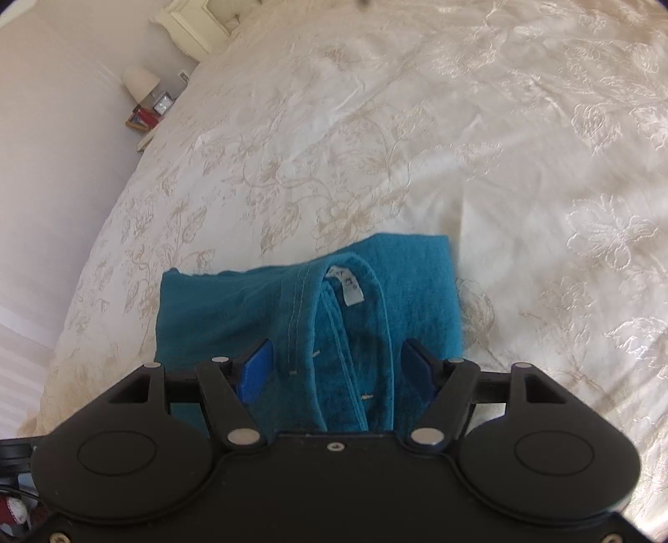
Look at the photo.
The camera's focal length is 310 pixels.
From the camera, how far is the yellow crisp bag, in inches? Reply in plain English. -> I don't see any yellow crisp bag in this image.
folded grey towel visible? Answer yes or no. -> No.
Locate a white label and estimate the distance from the camera (inches). -> (350, 287), 6.7 inches
How far does point (582, 130) lie from the point of view of this shot, in inches? Reply in plain English. -> I'd say 7.4 inches.
camera distance: point (259, 235) less than point (531, 266)? Answer yes or no. -> No.
